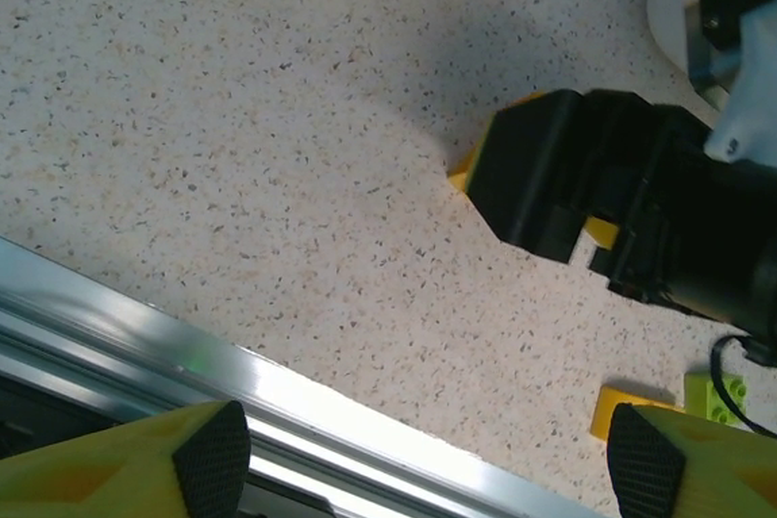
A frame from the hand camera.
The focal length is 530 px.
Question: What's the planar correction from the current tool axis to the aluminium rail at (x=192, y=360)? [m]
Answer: 0.116 left / 0.097 down

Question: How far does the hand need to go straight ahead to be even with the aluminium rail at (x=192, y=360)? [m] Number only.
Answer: 0.131

